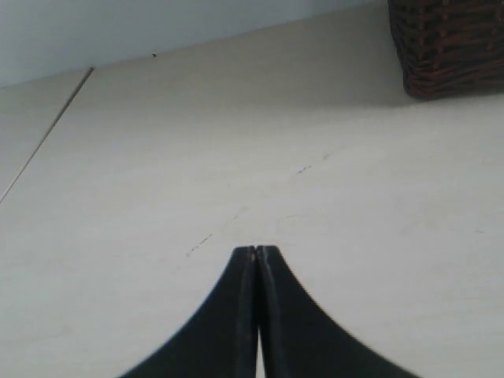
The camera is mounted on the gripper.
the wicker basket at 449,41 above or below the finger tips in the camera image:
Above
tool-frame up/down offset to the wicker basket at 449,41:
Up: 5.8cm
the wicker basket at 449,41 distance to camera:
35.0cm
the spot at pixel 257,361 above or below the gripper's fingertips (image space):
Below
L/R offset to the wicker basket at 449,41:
Right: 17.6cm
